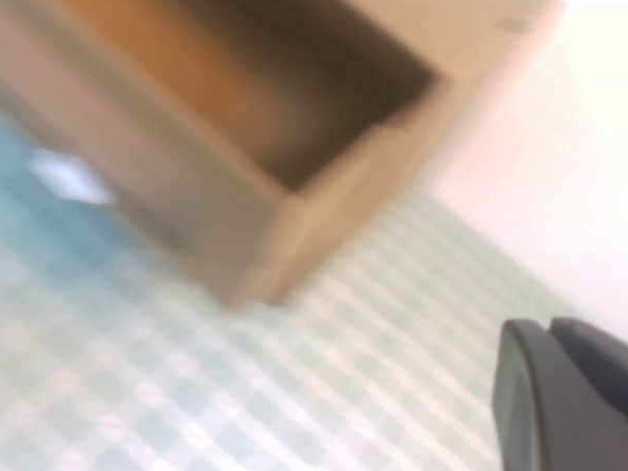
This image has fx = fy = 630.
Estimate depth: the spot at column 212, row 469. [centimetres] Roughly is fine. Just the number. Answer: 47
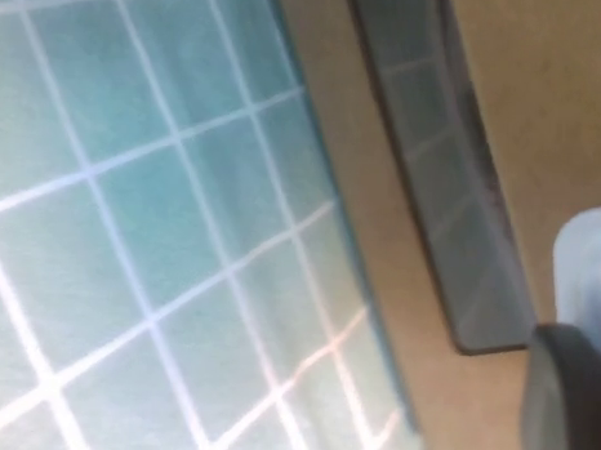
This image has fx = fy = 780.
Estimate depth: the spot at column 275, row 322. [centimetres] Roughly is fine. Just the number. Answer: 29
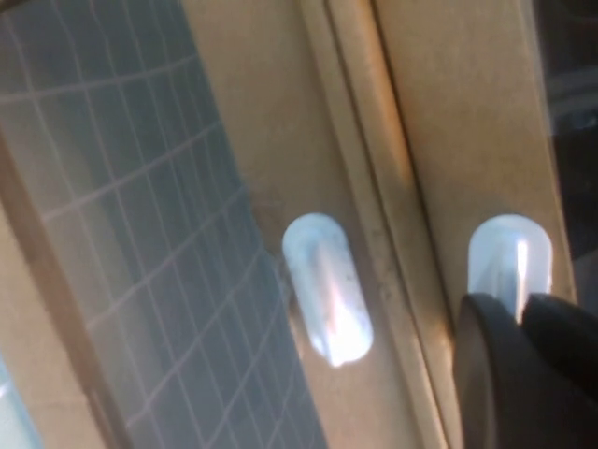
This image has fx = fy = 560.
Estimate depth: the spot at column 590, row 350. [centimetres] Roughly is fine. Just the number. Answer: 9
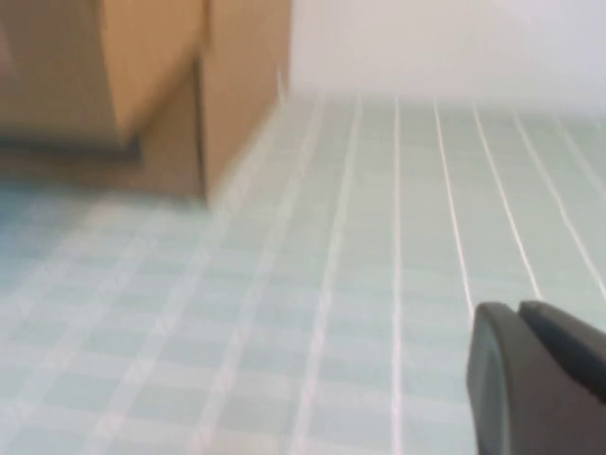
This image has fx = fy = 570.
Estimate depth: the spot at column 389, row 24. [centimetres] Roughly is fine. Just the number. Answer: 70
